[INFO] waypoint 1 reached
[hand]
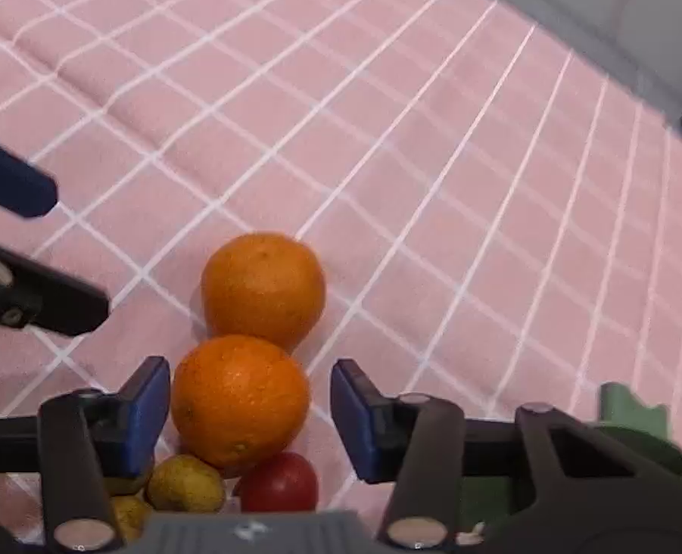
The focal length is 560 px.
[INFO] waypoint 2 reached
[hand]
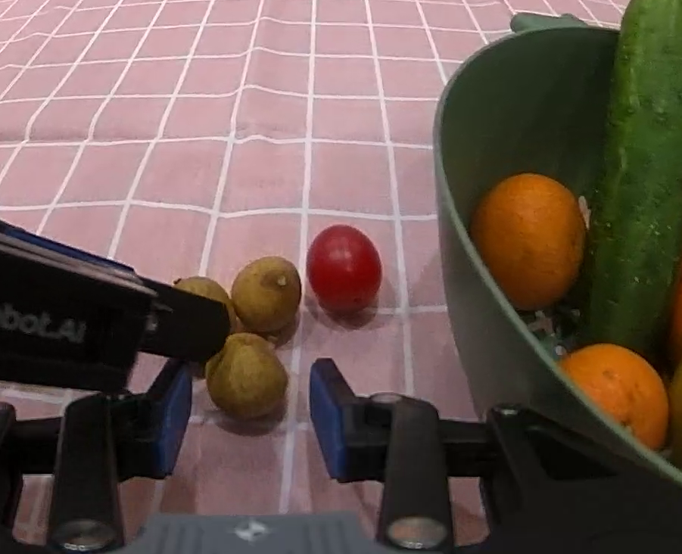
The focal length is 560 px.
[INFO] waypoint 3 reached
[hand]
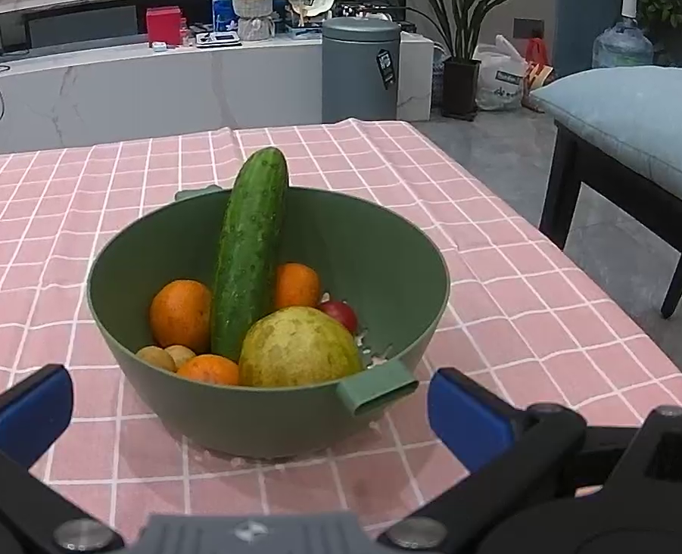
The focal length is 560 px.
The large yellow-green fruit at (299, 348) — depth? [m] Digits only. 0.261
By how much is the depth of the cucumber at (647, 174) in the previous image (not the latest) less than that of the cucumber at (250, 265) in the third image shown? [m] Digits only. 0.165
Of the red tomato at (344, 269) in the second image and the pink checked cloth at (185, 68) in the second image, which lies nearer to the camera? red tomato
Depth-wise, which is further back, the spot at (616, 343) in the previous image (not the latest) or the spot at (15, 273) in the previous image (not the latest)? spot at (616, 343) in the previous image (not the latest)
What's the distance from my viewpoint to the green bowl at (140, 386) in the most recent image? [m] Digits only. 0.254
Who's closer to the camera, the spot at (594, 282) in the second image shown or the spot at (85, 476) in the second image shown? spot at (85, 476) in the second image shown
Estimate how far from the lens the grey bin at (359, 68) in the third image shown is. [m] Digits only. 1.622
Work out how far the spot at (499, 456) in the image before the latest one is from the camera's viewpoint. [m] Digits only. 0.085
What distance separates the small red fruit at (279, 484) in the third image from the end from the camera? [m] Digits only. 0.177
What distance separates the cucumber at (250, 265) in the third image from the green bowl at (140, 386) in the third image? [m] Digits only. 0.104
